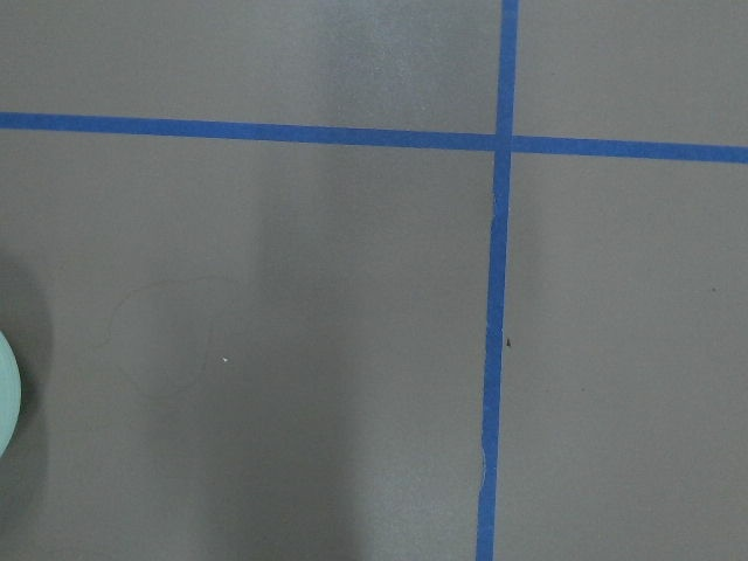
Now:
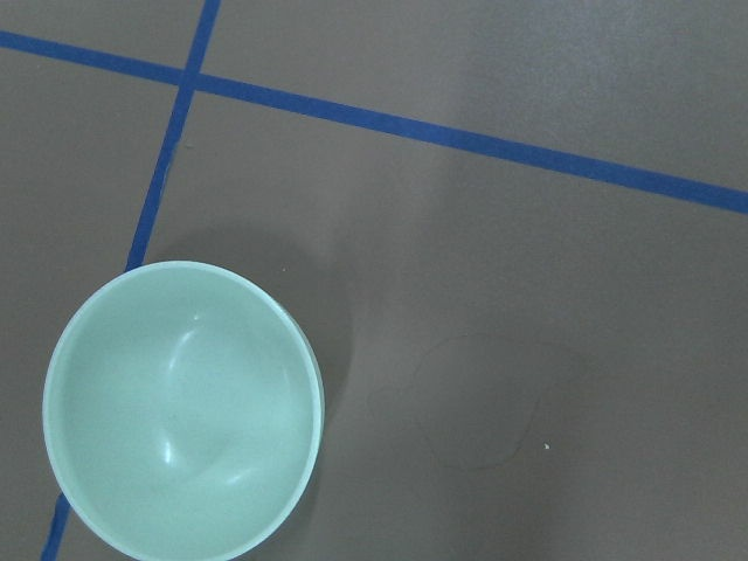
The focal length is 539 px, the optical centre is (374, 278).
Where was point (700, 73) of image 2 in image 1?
[283, 44]
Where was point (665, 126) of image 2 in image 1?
[265, 90]
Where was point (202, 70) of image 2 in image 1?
out of view
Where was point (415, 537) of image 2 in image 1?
[136, 462]
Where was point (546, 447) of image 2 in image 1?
[224, 360]
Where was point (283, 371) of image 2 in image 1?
out of view
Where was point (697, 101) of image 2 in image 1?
[285, 66]
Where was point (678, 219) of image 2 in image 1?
[288, 160]
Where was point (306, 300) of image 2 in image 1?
[3, 288]
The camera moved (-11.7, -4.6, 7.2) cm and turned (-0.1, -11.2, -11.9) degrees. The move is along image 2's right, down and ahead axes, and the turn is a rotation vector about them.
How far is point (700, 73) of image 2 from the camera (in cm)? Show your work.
Match in image 1: (283, 44)
Lens distortion: small
Corrected for the turn = (283, 44) rotated by (0.1, 11.2, 11.9) degrees = (438, 41)
Parallax in x = 438 − 700 = -262 px
Pixels from centre = 438 − 374 = 64 px
Depth = (focal length × move right − pixels from centre × move ahead) / parallax = (539 × (-11.7) − 64 × 7.2) / (-262) = (-6306.3 − 460.8) / (-262) = -6767.1 / (-262) = 25.8 cm
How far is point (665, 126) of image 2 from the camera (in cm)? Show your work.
Match in image 1: (265, 90)
Lens distortion: small
Corrected for the turn = (265, 90) rotated by (0.1, 11.2, 11.9) degrees = (411, 84)
Parallax in x = 411 − 665 = -254 px
Pixels from centre = 411 − 374 = 37 px
Depth = (focal length × move right − pixels from centre × move ahead) / parallax = (539 × (-11.7) − 37 × 7.2) / (-254) = (-6306.3 − 266.4) / (-254) = -6572.7 / (-254) = 25.9 cm
